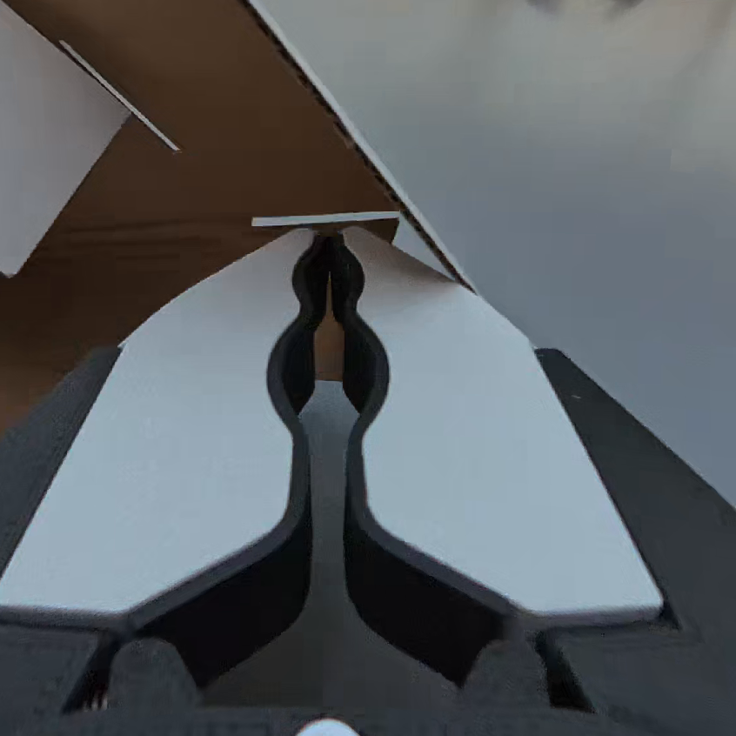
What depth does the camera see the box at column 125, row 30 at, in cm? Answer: It's about 12.1 centimeters away.
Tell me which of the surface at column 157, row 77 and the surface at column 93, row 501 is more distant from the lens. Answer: the surface at column 157, row 77
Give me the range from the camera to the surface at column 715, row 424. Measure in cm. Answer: 19.5 centimeters from the camera.
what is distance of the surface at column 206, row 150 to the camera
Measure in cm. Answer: Somewhere near 15.1 centimeters.
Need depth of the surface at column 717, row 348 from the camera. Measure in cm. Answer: Roughly 20.8 centimeters from the viewpoint.
